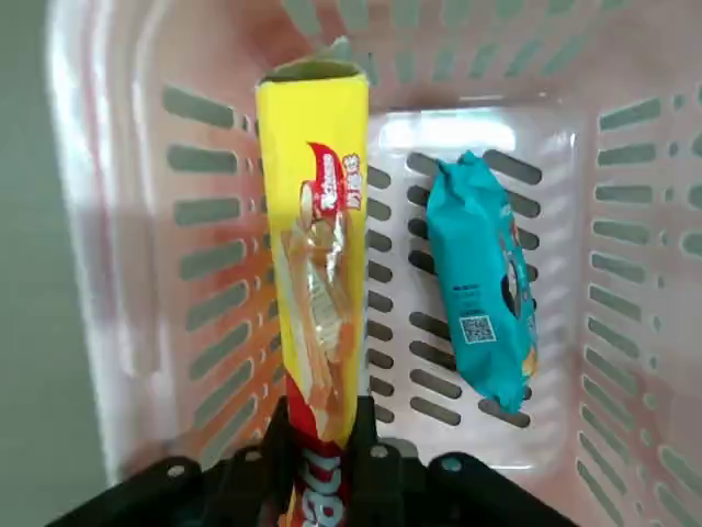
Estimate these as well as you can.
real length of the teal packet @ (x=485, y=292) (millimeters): 125
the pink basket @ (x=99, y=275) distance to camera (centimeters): 10.4
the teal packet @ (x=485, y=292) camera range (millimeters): 198
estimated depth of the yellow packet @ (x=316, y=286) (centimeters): 12.3
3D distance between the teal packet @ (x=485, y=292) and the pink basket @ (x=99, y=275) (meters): 0.156
